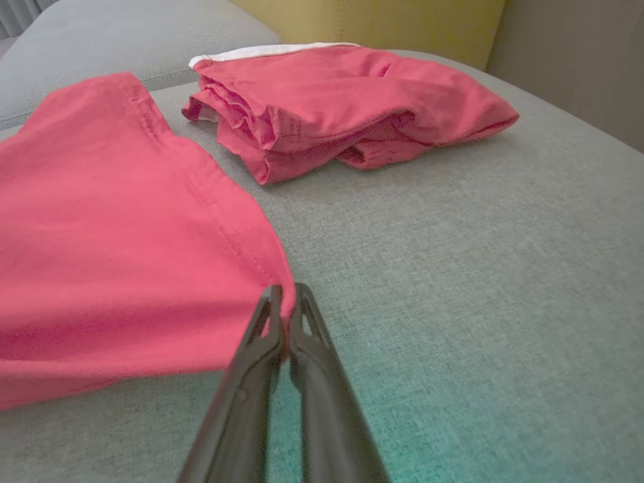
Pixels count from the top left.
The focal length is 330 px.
Query: In this image, is the spot at pixel [23, 168] over 9 cm away from the camera? Answer yes or no.
Result: Yes.
Query: Judging from the image, how far is the spot at pixel [103, 302] from the spot at pixel [409, 203]? Reply in plain English.
Result: roughly 15.7 cm
Query: Which is nearer in depth, the spot at pixel [299, 127] or the spot at pixel [4, 337]? Reply in plain English.
Result: The spot at pixel [4, 337], by the look of it.
